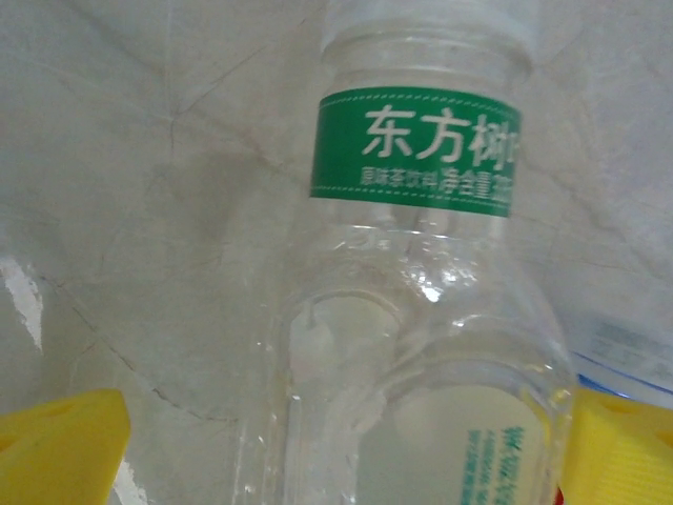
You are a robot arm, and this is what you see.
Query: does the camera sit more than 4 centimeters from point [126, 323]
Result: yes
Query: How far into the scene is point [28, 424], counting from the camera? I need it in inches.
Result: About 2.8 inches from the camera.
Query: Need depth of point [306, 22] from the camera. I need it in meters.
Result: 0.103 meters from the camera.
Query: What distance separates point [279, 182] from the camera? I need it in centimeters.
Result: I'd estimate 10.6 centimeters.
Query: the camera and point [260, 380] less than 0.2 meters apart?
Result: yes
